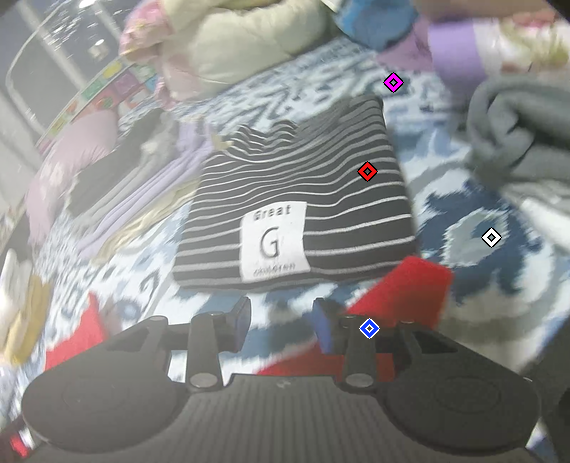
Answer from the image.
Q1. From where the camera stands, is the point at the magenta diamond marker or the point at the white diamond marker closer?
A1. The point at the white diamond marker is nearer.

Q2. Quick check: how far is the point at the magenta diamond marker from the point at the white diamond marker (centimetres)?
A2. The distance is about 28.2 cm.

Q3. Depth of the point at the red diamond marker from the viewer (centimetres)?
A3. Approximately 16.2 cm.

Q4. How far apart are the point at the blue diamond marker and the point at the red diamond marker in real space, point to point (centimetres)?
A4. Roughly 11.0 cm.

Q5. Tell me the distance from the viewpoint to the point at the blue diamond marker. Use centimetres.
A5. 8.6 cm, roughly.

